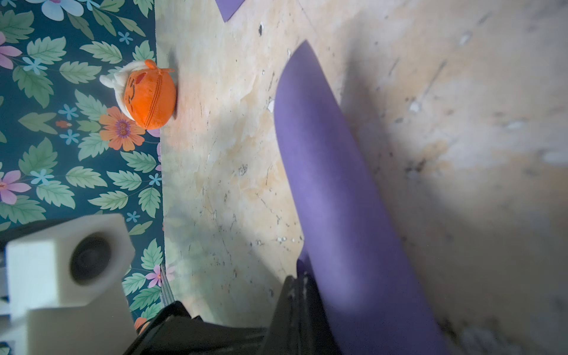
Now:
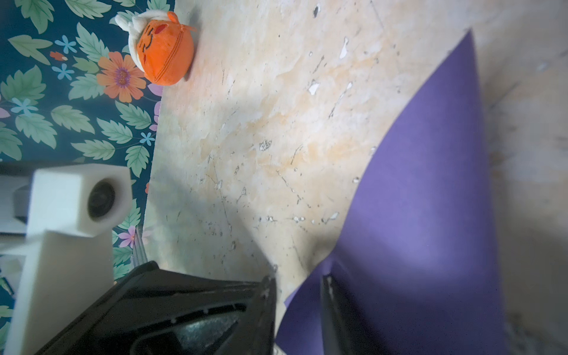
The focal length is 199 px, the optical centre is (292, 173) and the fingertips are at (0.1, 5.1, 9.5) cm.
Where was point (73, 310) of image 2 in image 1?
out of view
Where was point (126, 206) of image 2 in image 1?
[126, 256]
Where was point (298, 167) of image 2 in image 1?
[272, 187]
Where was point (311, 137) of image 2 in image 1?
[277, 155]
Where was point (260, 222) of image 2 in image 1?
[252, 247]
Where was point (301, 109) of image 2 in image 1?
[264, 128]
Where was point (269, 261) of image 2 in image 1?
[265, 286]
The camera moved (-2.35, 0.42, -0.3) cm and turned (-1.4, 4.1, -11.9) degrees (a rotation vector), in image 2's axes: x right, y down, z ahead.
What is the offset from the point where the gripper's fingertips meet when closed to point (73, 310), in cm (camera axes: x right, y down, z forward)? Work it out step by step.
Same point in image 1: out of view, so can't triangulate
Depth ≈ 9.9 cm
Right of the camera ≈ -10.9 cm
Down from the camera ≈ 6.3 cm
Offset = (right, down, depth) − fingertips = (-10.9, 6.3, 9.9) − (0.1, 5.1, 9.5) = (-11.0, 1.2, 0.4) cm
Between the fingers? no
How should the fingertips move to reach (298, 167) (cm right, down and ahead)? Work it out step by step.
Same point in image 1: (272, 187)
Lens distortion: small
Corrected for the turn = (272, 187) rotated by (1.4, -4.1, 11.9) degrees = (256, 176)
Parallax in x = 256 − 298 = -42 px
Pixels from centre = 256 − 292 = -36 px
Depth = (focal length × move right − pixels from centre × move ahead) ÷ parallax = (199 × (-2.35) − (-36) × (-0.3)) ÷ (-42) = (-467.65 − 10.8) ÷ (-42) = -478.45 ÷ (-42) = 11.4 cm
Right of the camera = (x − centre x) × depth ÷ focal length = (298 − 292) × 11.4 ÷ 199 = 0.3 cm
Down from the camera = (y − centre y) × depth ÷ focal length = (167 − 173) × 11.4 ÷ 199 = -0.3 cm
Offset = (right, down, depth) − fingertips = (0.3, -0.3, 11.4) − (0.1, 5.1, 9.5) = (0.2, -5.4, 1.9) cm
Between the fingers? no
